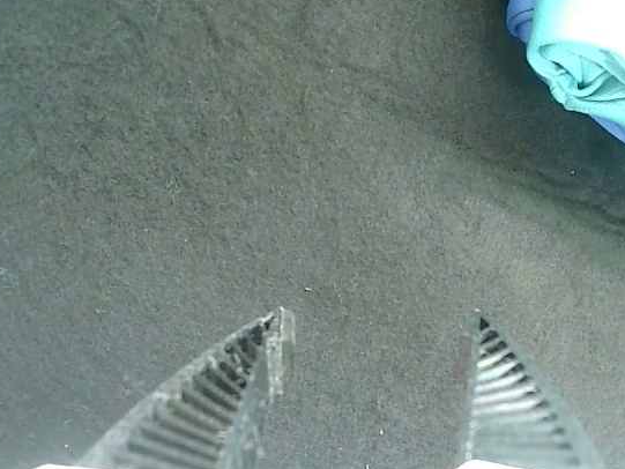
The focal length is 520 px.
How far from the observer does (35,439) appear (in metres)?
0.189

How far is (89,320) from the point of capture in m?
0.195

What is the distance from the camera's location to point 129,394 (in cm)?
19.6

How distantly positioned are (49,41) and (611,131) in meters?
0.228

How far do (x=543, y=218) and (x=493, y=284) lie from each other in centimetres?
3.7

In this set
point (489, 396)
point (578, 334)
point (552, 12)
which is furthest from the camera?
point (578, 334)

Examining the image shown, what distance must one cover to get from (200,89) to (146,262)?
0.233 feet

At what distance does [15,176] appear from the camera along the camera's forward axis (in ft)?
0.639

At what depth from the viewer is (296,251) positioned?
0.208 meters

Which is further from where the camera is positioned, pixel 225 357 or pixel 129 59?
pixel 129 59

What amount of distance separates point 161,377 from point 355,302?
0.080 meters

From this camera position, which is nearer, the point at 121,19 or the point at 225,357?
the point at 225,357

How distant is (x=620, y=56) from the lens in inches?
6.59

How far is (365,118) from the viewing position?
217mm

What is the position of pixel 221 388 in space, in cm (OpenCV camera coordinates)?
(-1.8, 3.0, 10.2)

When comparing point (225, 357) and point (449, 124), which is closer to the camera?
point (225, 357)

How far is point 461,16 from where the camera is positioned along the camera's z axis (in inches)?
8.92

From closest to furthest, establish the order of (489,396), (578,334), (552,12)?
(489,396) → (552,12) → (578,334)

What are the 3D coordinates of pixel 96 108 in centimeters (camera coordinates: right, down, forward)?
(-8.2, -4.8, 20.1)

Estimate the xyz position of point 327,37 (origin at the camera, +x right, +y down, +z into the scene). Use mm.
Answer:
(6, -81, 217)

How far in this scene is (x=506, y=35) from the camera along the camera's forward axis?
0.229m

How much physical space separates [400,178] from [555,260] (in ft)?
0.250

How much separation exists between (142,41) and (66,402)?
140 millimetres
